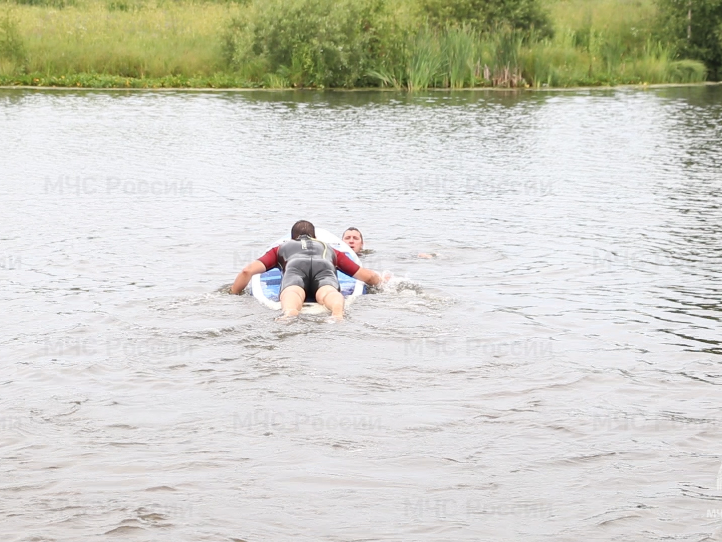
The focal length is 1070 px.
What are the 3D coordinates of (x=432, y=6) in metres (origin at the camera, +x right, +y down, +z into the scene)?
(3.18, -11.68, 47.36)

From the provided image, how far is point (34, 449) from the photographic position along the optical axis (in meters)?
7.96

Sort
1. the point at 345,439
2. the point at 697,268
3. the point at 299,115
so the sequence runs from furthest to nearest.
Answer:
the point at 299,115
the point at 697,268
the point at 345,439

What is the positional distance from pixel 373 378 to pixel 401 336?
1410mm

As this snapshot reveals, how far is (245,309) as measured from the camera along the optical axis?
12.0m

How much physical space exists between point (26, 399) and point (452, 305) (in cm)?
523

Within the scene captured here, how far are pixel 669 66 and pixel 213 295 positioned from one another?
38304 mm

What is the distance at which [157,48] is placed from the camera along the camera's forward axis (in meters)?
44.0

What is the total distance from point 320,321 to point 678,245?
6936 millimetres

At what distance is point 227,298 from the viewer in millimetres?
12540

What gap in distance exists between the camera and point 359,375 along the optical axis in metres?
9.81

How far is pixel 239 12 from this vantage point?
148 feet

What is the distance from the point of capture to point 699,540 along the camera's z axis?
6723mm

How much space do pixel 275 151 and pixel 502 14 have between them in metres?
23.7

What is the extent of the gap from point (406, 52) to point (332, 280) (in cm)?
3213

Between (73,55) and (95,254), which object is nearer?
(95,254)

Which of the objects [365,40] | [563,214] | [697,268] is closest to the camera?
[697,268]

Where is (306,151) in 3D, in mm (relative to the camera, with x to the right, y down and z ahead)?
(-1338, -2901, 26055)

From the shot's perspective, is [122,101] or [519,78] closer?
[122,101]

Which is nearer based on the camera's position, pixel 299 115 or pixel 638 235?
pixel 638 235

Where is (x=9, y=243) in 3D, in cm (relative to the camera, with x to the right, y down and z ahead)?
(-525, -42, 1587)

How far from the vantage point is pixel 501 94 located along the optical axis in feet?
133

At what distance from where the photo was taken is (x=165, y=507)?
705 cm
